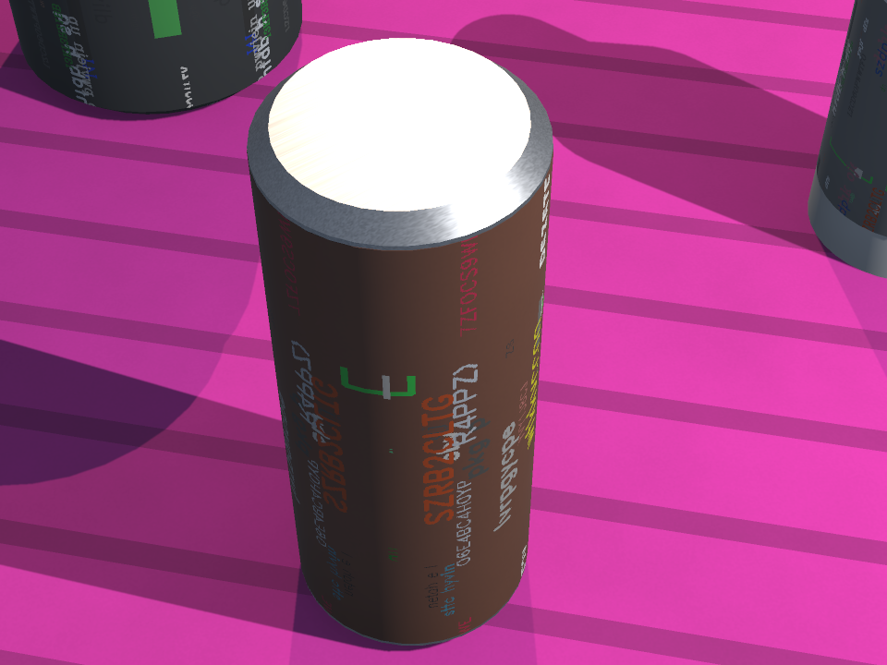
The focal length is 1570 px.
nearer to lens (the can at pixel (406, 326) / the spot at (584, 223)):
The can at pixel (406, 326)
3D distance between the spot at (212, 89) and the can at pixel (406, 326):
21.9 cm
distance from camera to the spot at (269, 161):
26.3 cm
sensor-to-spot at (342, 411) distance:
28.9 cm
distance the spot at (269, 161) to the spot at (467, 19):
25.4 cm
